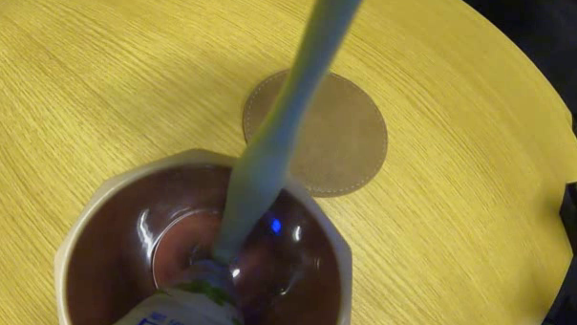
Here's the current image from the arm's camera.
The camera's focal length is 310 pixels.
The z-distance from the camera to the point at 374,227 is 0.231 metres.
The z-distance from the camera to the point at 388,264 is 0.226 metres.
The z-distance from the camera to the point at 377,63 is 0.281 metres.
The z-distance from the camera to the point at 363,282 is 0.217 metres.
